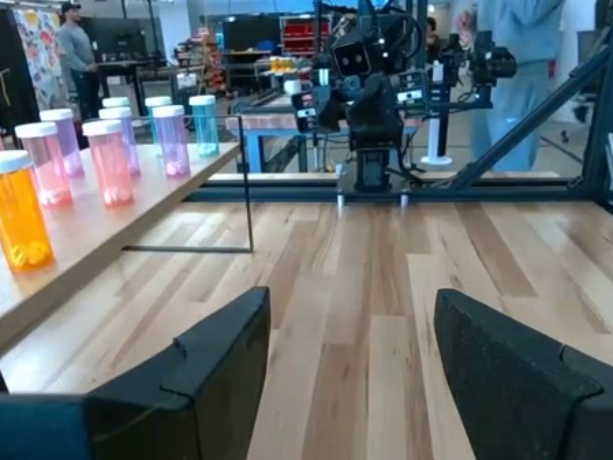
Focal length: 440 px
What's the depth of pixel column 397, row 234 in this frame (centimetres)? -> That's 63.4cm.
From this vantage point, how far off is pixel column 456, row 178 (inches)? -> That's 29.3in.
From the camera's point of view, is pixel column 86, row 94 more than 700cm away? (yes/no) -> No
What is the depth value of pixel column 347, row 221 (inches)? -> It's roughly 27.2in from the lens.
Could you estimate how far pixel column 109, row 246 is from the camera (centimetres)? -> Pixel column 109, row 246 sits about 28.9cm away.
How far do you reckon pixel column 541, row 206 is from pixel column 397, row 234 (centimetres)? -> 26.1cm or so.
